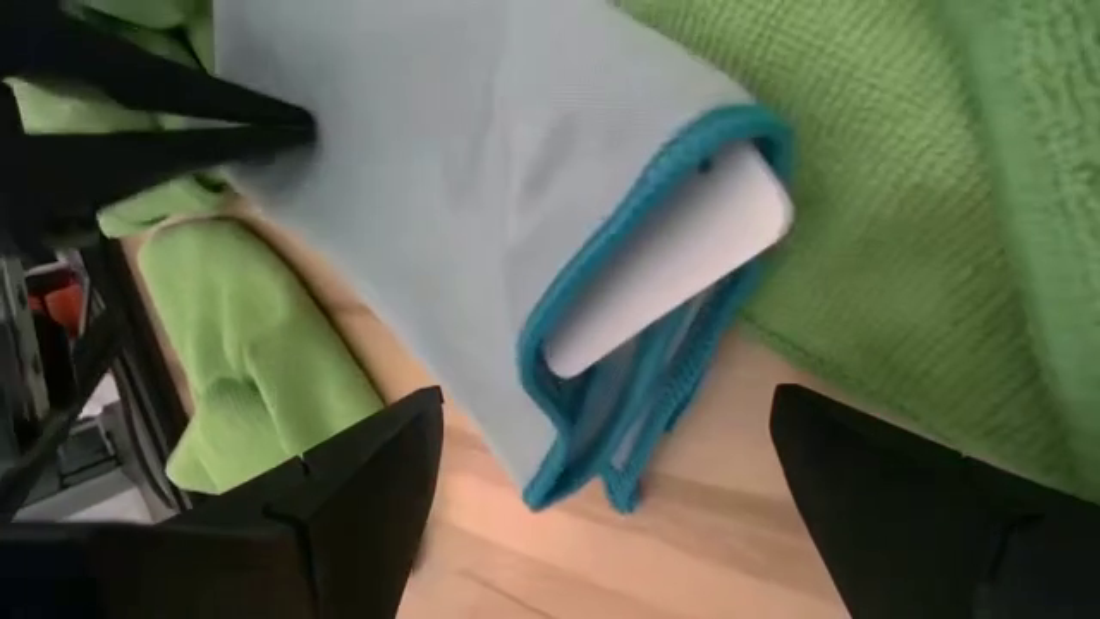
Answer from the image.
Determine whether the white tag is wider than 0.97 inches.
No.
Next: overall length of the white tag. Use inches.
1.9
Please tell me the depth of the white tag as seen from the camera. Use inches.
3.4
